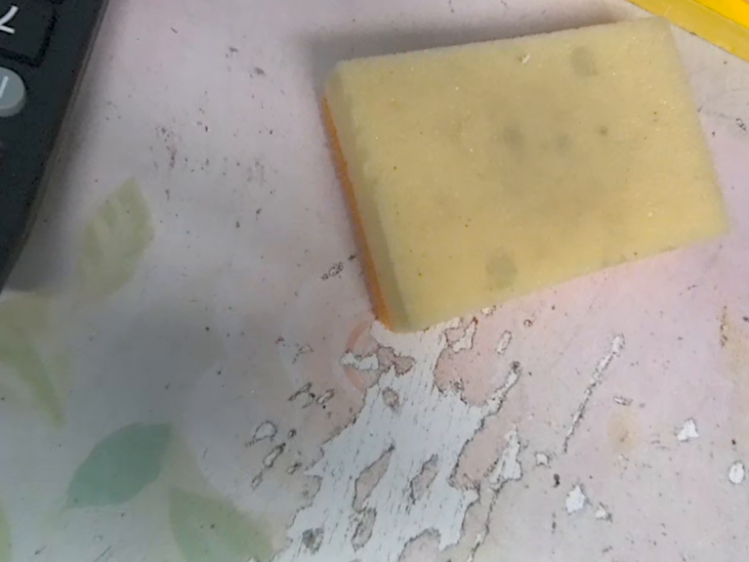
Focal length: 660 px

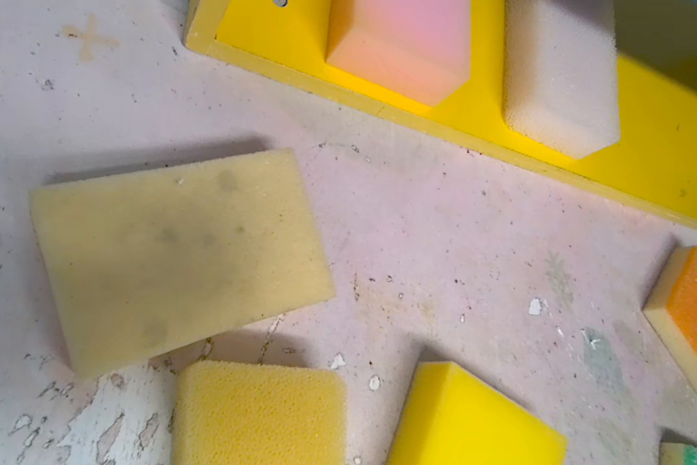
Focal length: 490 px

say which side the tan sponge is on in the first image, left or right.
right

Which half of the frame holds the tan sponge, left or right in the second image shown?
left

